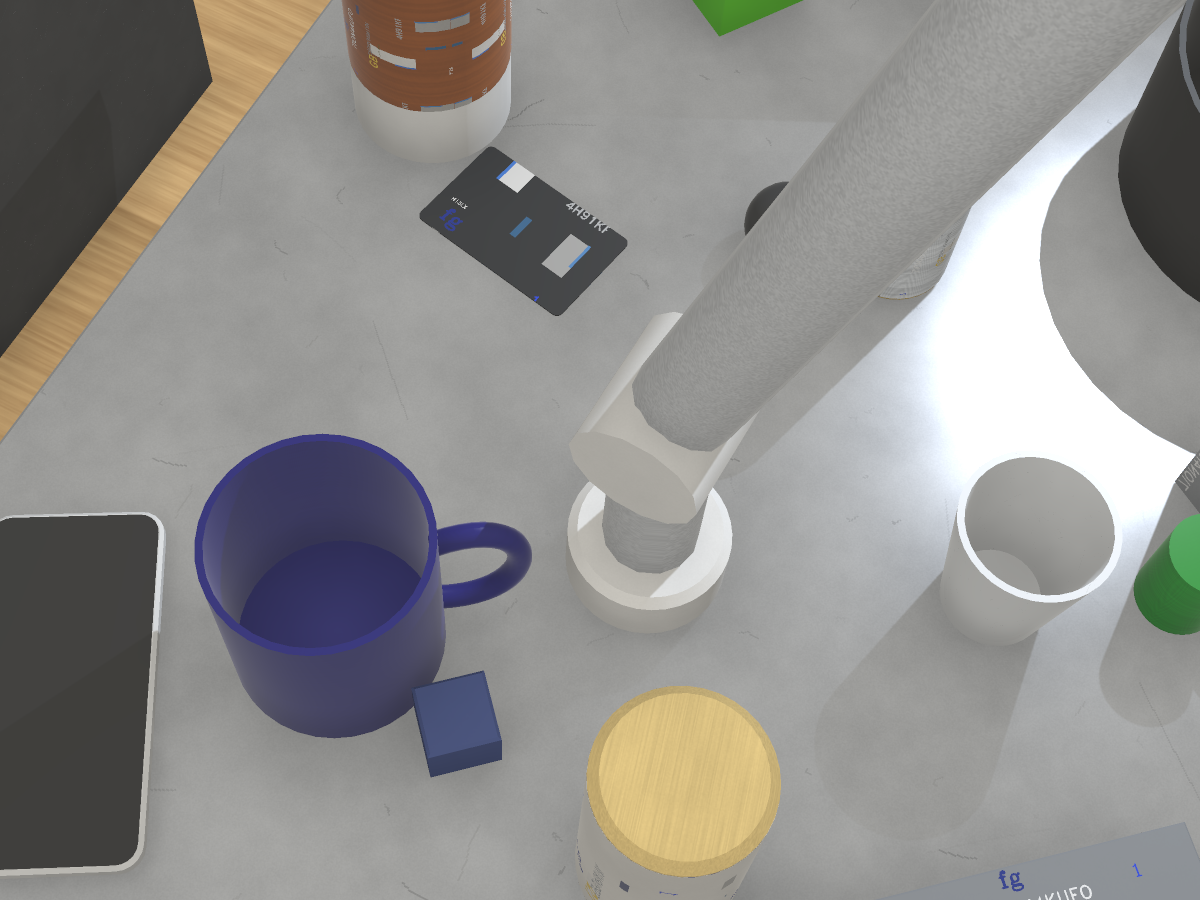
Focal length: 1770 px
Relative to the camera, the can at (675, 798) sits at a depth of 59.0cm.
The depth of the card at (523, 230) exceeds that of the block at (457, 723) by 13.7cm.
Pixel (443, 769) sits 70.7cm from the camera.
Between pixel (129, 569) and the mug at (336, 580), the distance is 8.6cm.
